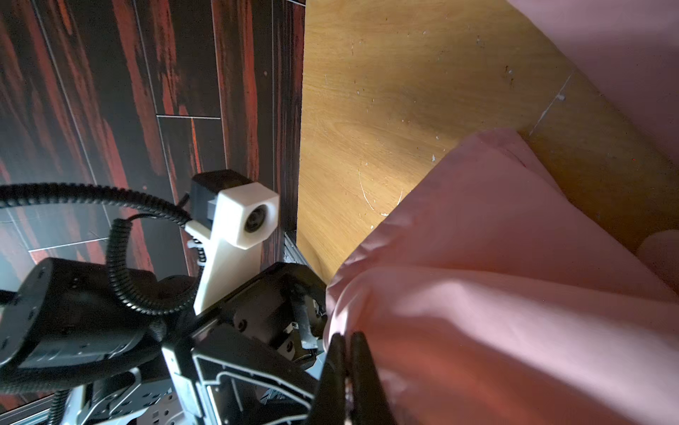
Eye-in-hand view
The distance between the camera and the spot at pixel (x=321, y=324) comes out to 0.190 meters.
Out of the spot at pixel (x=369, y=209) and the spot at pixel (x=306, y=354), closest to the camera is the spot at pixel (x=306, y=354).
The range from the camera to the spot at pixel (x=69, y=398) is 0.193 meters.
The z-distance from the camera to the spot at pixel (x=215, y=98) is 0.494 meters.
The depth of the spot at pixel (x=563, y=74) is 0.173 meters.
